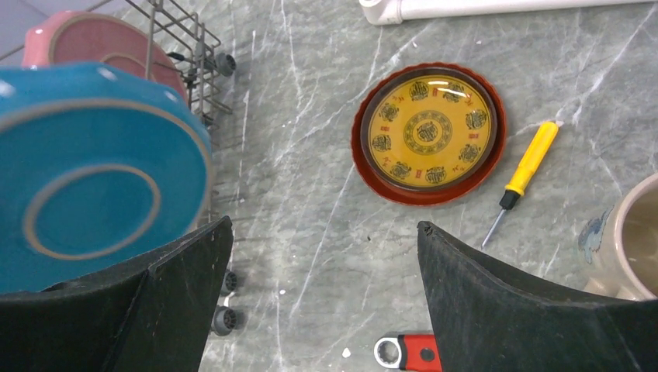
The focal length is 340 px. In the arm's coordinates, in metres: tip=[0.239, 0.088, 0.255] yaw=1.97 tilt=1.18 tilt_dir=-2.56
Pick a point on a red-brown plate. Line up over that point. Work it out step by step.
Red-brown plate: at (499, 138)
Spot straight below the gripper: (422, 256)
Offset right in the picture ≈ 0.090 m
Offset up in the picture ≈ 0.118 m
Picture right, in the arm's axes = (cos(yaw), sin(yaw)) = (cos(1.97), sin(1.97)) = (-0.389, 0.921)
Picture up, in the arm's axes = (-sin(yaw), cos(yaw)) = (-0.921, -0.389)
Move = offset right * picture right + offset up * picture up = 0.090 * (-0.389, 0.921) + 0.118 * (-0.921, -0.389) = (-0.144, 0.037) m
Goal = tip + move = (0.239, 0.088) + (-0.144, 0.037) = (0.095, 0.125) m
Length of the move = sqrt((-0.144)^2 + 0.037^2) = 0.149 m
Lined up before moving (within 0.02 m)? 0.149 >= 0.02, so no
